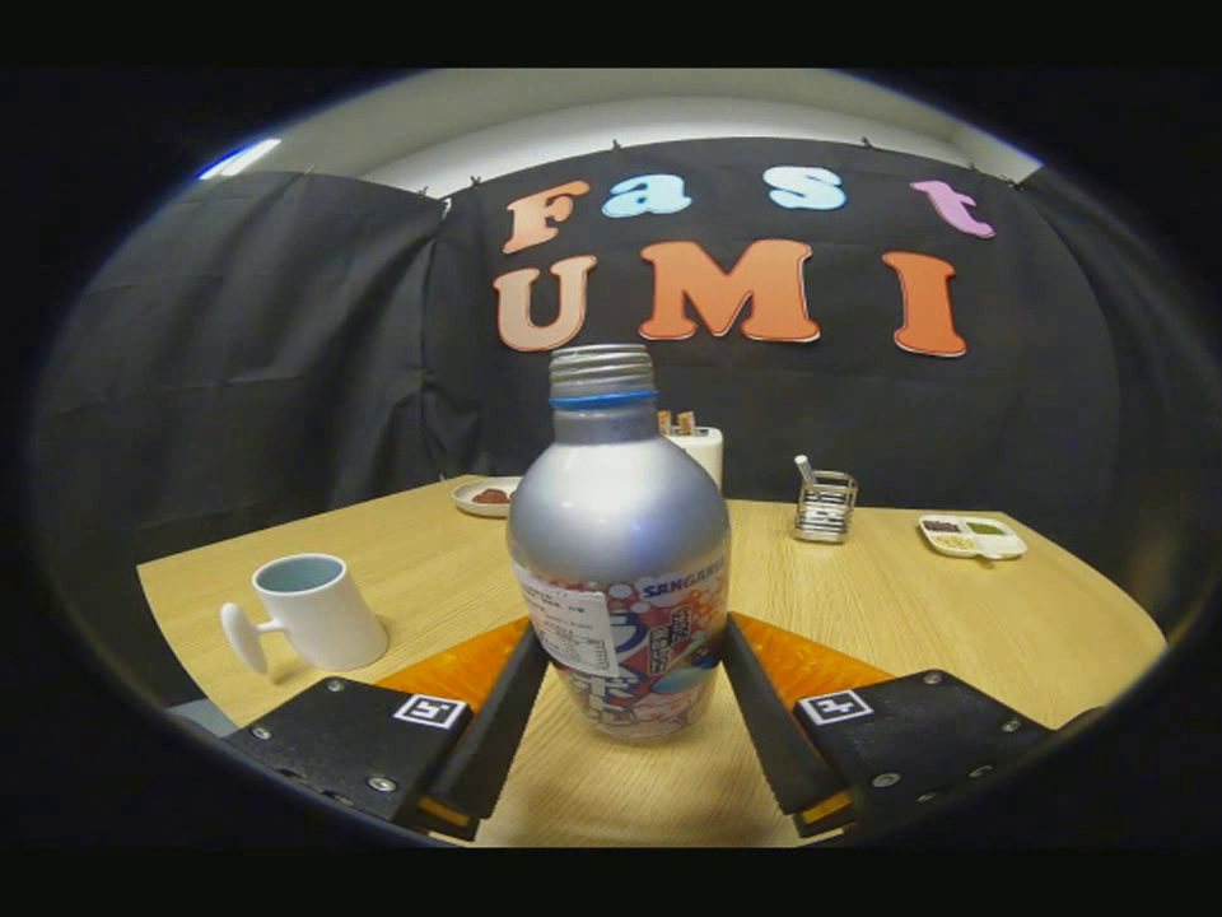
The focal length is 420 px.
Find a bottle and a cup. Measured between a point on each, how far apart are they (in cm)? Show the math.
Bottle: pixel (618, 513), depth: about 10.1 cm
Cup: pixel (703, 443), depth: about 53.6 cm
Offset in the image plane: about 12.2 cm
Depth offset = 53.6 - 10.1 = 43.5 cm
Distance = sqrt(offset in the image plane^2 + depth offset^2) = sqrt(12.2^2 + 43.5^2) = 45.2 cm
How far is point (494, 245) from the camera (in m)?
0.93
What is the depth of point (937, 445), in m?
0.69
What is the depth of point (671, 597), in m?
0.10
